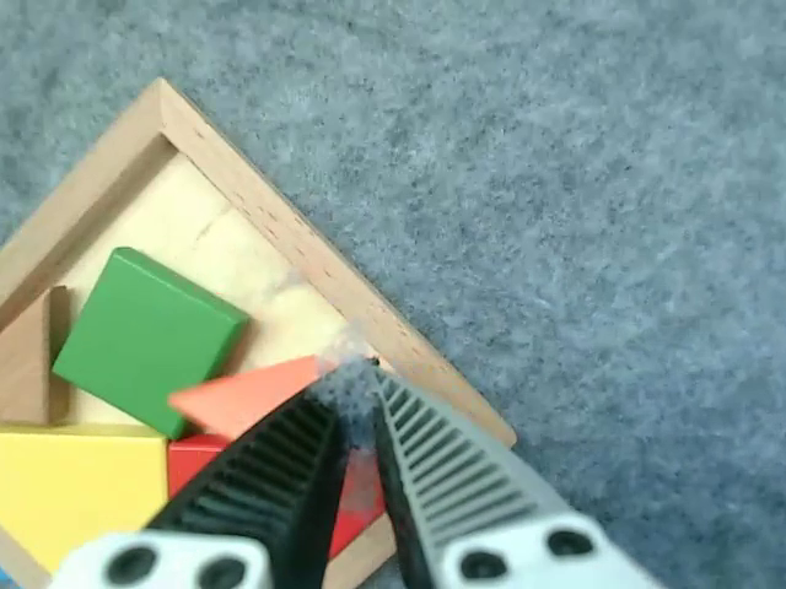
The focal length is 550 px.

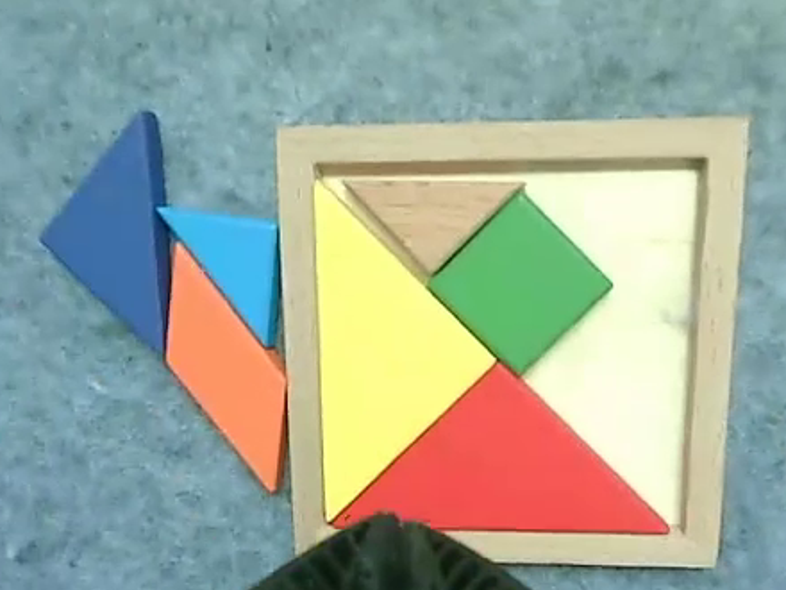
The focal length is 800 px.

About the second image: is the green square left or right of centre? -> Right.
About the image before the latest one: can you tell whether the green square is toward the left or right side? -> Left.
